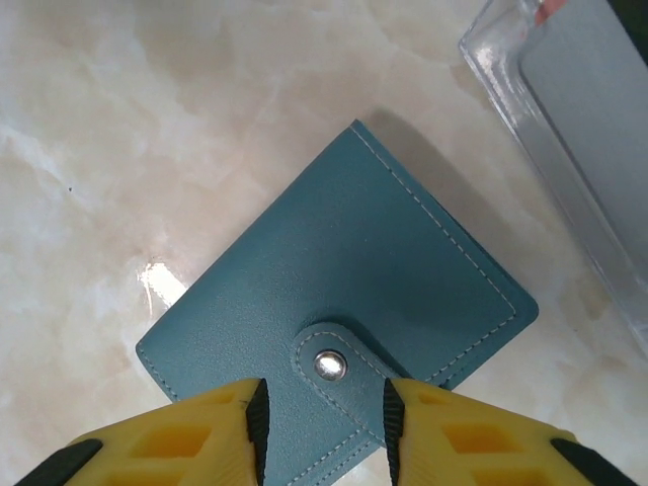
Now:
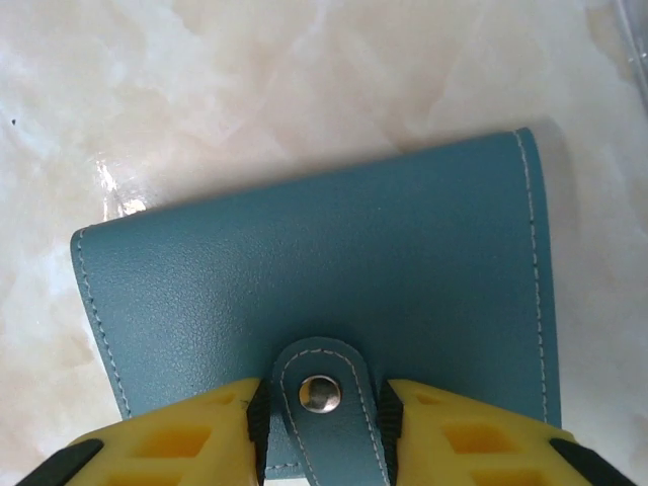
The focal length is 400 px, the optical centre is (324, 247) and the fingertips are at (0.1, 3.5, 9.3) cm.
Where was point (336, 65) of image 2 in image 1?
[288, 123]
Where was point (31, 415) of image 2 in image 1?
[83, 420]
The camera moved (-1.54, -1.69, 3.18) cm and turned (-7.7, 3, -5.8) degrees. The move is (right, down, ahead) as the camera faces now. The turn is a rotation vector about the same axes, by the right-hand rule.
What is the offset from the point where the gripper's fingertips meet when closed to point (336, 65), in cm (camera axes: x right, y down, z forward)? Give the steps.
Same point in image 1: (288, 123)
Lens distortion: small
Without the rotation = (288, 123) rotated by (7.7, -3, 5.8) degrees = (281, 56)
Disparity in x = 281 - 336 = -55 px
Pixels from centre = 281 - 324 = -43 px
Depth = (focal length * move right - pixels from centre * move ahead) / disparity = (400 * (-1.54) - (-43) * 3.18) / (-55) = (-616 - (-136.74)) / (-55) = -479.26 / (-55) = 8.7 cm
Right of the camera = (x - centre x) * depth / focal length = (336 - 324) * 8.7 / 400 = 0.3 cm
Down from the camera = (y - centre y) * depth / focal length = (65 - 247) * 8.7 / 400 = -4.0 cm
From the fingertips = (right, down, depth) - fingertips = (0.3, -4.0, 8.7) - (0.1, 3.5, 9.3) = (0.2, -7.5, -0.6) cm
Between the fingers? no
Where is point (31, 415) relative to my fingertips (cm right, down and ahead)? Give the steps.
Same point in image 1: (83, 420)
Lens distortion: small
Without the rotation = (83, 420) rotated by (7.7, -3, 5.8) degrees = (51, 339)
Disparity in y = 339 - 415 = -76 px
Pixels from centre = 339 - 247 = 92 px
Depth = (focal length * move down - pixels from centre * move ahead) / disparity = (400 * (-1.69) - 92 * 3.18) / (-76) = (-676 - 292.56) / (-76) = -968.56 / (-76) = 12.7 cm
Right of the camera: about -9.4 cm
Down from the camera: about 5.5 cm
From the fingertips = (right, down, depth) - fingertips = (-9.4, 5.5, 12.7) - (0.1, 3.5, 9.3) = (-9.5, 2.0, 3.4) cm
Between the fingers? no
